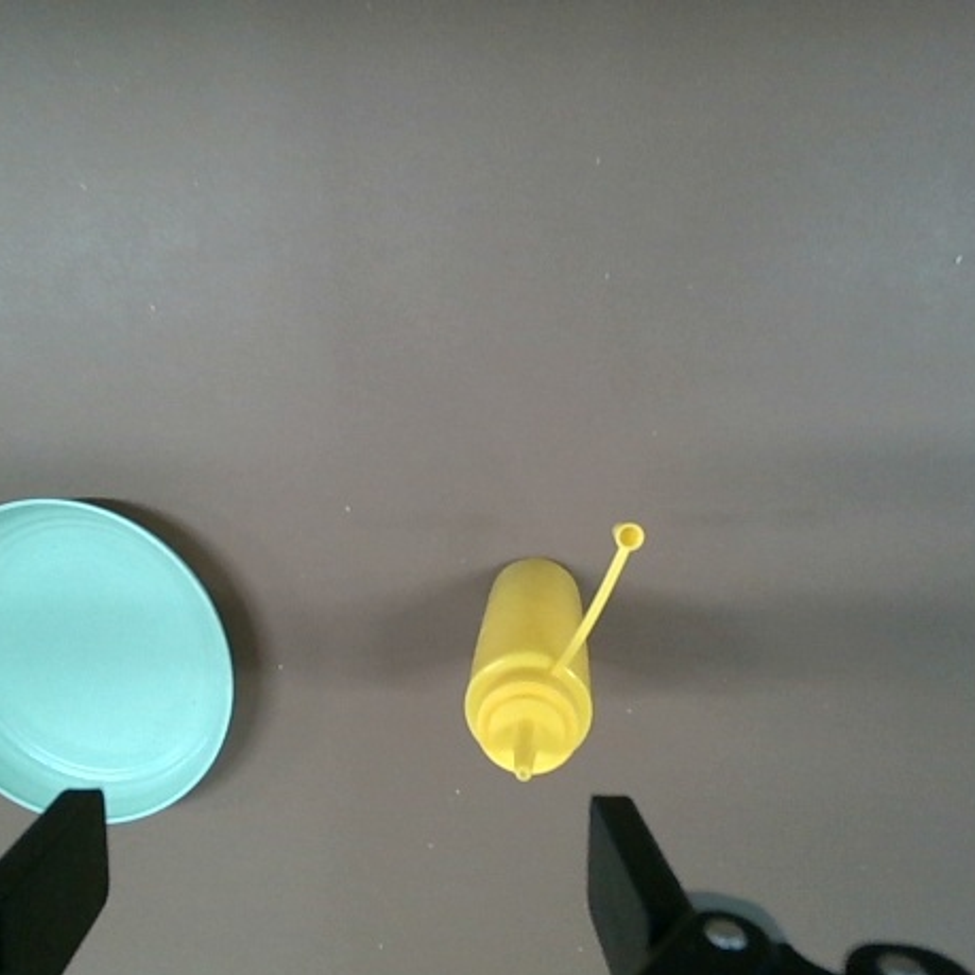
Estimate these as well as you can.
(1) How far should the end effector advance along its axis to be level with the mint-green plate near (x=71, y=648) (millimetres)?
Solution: 323 mm.
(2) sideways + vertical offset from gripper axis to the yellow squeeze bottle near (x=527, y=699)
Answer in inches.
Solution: Right: 2.2 in, down: 0.9 in.
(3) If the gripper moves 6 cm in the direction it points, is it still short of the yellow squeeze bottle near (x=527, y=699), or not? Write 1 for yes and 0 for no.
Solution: 1
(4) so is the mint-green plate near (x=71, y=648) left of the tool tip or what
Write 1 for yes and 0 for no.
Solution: 1
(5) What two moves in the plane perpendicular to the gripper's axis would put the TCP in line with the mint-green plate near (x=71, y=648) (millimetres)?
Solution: Left: 188 mm, down: 59 mm.
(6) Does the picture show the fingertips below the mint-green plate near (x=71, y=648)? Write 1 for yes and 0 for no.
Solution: 1.
